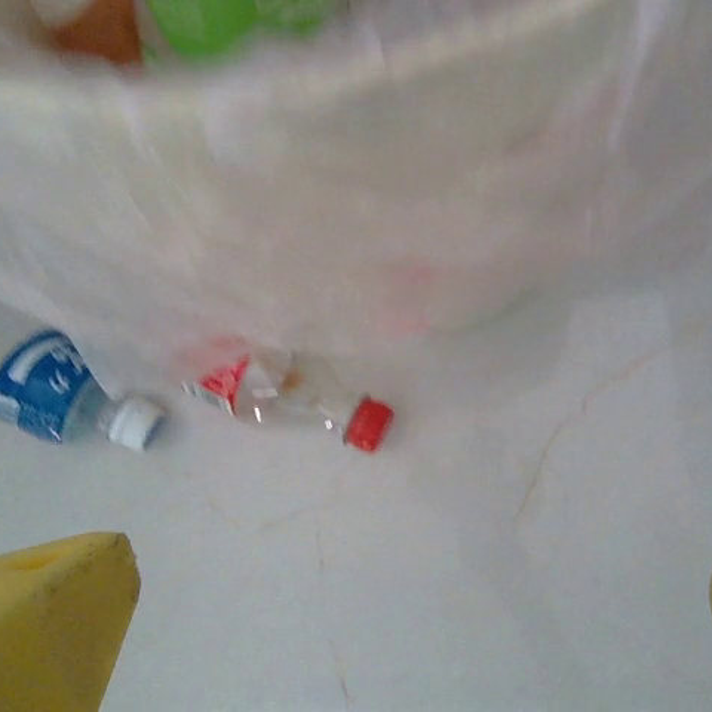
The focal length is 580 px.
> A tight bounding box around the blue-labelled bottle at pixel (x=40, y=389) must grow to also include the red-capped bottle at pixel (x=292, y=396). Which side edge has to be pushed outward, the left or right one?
right
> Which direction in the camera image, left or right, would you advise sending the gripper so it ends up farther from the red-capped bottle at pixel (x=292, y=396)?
right
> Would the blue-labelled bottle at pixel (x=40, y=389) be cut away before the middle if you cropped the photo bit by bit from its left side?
yes
